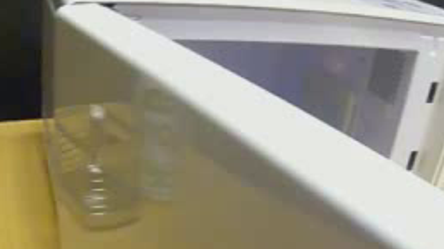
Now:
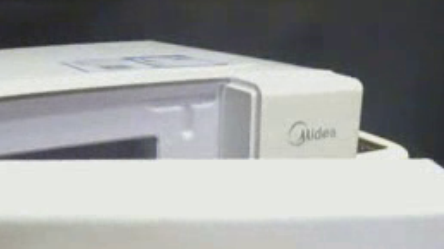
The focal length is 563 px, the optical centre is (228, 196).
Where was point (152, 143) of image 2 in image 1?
[412, 55]
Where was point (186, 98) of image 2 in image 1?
[434, 33]
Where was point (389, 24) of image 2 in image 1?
out of view
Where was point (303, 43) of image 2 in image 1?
out of view
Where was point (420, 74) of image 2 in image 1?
out of view
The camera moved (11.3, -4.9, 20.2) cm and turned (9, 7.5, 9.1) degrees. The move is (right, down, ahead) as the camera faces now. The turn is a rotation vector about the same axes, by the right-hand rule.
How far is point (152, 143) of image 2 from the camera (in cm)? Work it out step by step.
In image 1: (412, 55)
Lens distortion: too large to triangulate
Estimated depth ≈ 27.5 cm
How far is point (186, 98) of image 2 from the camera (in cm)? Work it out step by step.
In image 1: (434, 33)
Lens distortion: too large to triangulate
Estimated depth ≈ 27.3 cm
